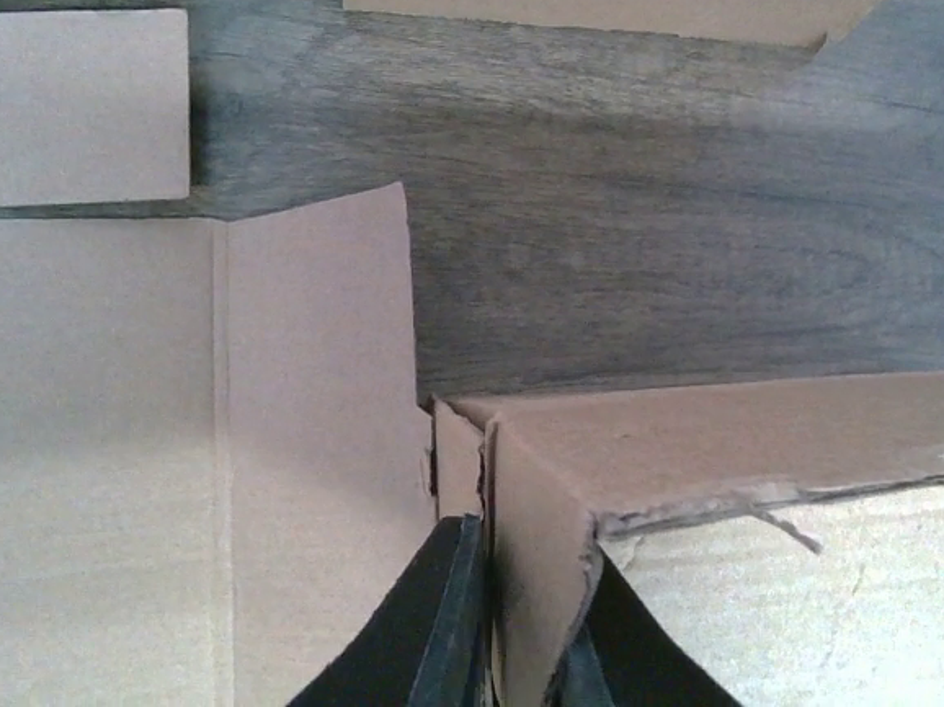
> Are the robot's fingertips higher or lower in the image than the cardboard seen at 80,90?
lower
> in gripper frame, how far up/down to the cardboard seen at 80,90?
up 5.6 cm
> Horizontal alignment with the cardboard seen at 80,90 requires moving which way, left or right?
left
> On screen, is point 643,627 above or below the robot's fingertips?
below
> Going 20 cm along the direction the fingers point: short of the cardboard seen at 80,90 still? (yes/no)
no
